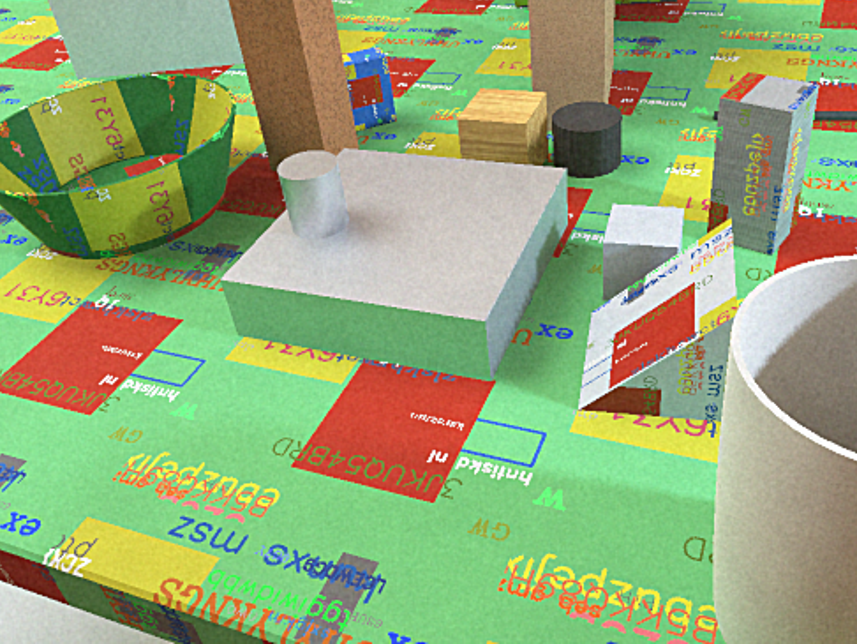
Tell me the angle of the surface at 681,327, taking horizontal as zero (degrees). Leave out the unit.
43
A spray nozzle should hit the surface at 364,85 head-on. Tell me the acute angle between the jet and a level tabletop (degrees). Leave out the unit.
0
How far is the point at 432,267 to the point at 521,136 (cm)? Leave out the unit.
13
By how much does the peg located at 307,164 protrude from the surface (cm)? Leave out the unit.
3
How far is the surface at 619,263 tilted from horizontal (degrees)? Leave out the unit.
90
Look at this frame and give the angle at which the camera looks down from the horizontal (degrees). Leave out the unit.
38
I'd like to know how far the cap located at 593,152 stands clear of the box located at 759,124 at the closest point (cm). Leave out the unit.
7
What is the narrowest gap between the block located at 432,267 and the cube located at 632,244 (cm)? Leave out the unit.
3
